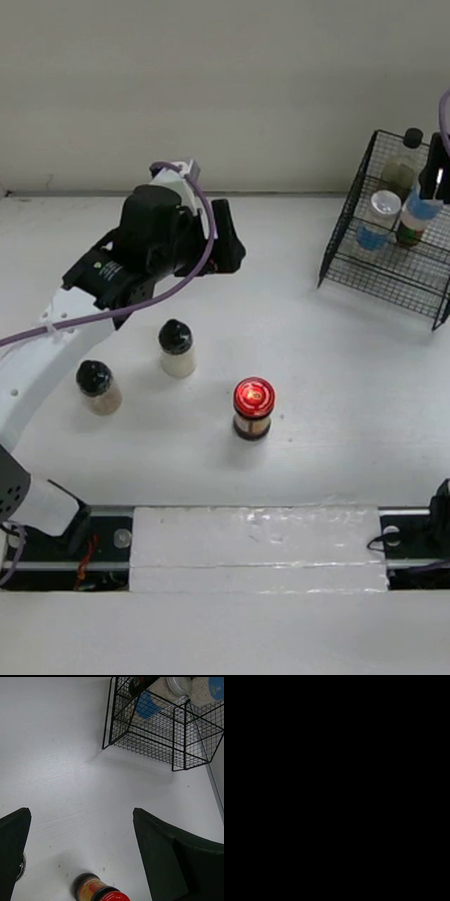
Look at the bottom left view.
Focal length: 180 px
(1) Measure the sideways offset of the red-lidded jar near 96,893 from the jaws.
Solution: 0.020 metres to the right
